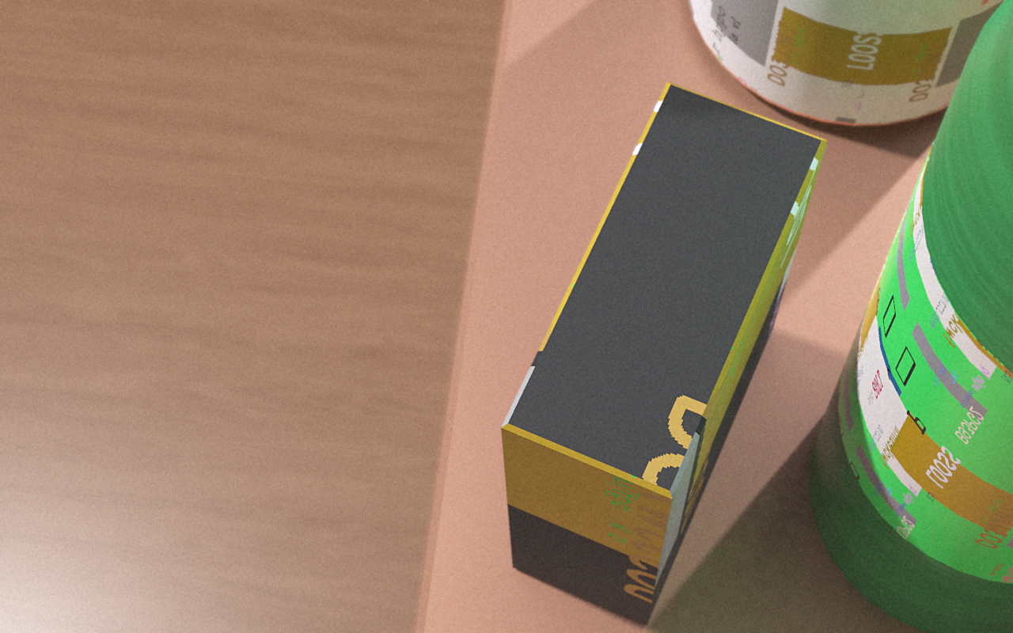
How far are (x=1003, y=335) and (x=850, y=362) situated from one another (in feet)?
0.243

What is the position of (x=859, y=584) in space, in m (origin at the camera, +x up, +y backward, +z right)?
(-0.051, -0.328, 0.067)

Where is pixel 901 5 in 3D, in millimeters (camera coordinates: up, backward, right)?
(59, -327, 75)

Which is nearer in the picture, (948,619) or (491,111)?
(948,619)

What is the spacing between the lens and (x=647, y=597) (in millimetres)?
311

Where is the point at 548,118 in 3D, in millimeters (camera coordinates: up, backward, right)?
(43, -375, 9)

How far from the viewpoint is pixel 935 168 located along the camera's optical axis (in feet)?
0.747

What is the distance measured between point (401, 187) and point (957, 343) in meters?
0.973

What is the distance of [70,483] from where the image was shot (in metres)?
1.111

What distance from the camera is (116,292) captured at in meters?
1.165

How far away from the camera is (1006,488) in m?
0.254

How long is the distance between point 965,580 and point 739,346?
0.207 ft

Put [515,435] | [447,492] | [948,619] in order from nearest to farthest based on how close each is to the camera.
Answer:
[515,435]
[948,619]
[447,492]

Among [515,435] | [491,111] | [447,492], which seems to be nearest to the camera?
[515,435]

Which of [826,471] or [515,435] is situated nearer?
[515,435]

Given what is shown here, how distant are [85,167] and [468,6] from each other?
29.6 cm

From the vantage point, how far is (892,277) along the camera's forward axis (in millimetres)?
255

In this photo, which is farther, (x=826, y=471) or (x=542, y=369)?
(x=826, y=471)

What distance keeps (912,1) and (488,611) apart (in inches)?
5.55

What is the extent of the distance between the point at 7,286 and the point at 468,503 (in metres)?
0.894

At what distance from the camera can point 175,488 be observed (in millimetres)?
1107

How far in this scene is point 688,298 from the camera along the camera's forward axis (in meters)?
0.270

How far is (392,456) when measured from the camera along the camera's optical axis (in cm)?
111.2
